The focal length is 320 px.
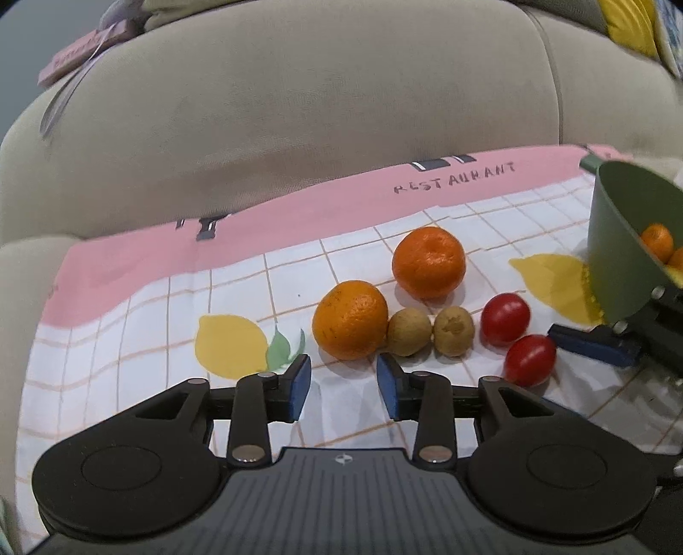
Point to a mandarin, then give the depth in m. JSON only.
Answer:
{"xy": [350, 319], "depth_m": 0.166}

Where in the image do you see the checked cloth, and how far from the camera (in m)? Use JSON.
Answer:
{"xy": [128, 342], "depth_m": 0.212}

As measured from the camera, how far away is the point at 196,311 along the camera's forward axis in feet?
0.740

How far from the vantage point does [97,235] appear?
1.113 feet

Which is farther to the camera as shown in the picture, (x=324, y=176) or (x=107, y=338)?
(x=324, y=176)

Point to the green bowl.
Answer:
[619, 256]

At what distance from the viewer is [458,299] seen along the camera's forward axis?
0.672ft

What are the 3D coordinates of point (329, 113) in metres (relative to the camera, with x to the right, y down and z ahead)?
(-0.017, -0.203, 0.338)

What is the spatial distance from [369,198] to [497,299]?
18.3cm

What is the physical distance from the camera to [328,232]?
0.278 metres

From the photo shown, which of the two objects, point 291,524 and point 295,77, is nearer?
point 291,524

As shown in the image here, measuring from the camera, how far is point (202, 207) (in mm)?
355

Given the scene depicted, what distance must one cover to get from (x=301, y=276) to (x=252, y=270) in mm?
44

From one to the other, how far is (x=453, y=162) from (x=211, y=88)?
0.307 metres

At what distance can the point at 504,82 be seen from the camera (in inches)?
13.95

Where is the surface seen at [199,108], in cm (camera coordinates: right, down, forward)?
(-16.9, -20.7, 30.4)

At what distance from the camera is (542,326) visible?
0.178 meters

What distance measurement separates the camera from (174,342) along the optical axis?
8.14 inches

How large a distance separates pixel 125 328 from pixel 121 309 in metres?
0.030

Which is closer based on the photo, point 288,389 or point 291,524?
point 291,524
